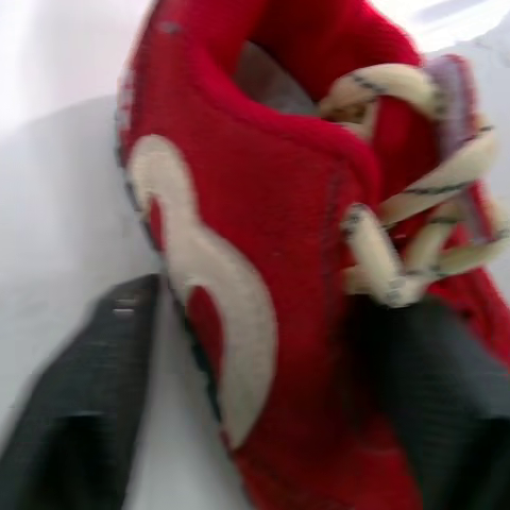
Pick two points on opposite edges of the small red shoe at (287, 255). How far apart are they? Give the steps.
True size ~ 6.1 cm
Opposite edges: (177, 296), (480, 184)
Size in the image = sqrt((480 - 177)**2 + (296 - 184)**2) = 323 px
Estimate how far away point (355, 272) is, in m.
0.067
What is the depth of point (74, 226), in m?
0.103
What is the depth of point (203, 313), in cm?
8.6
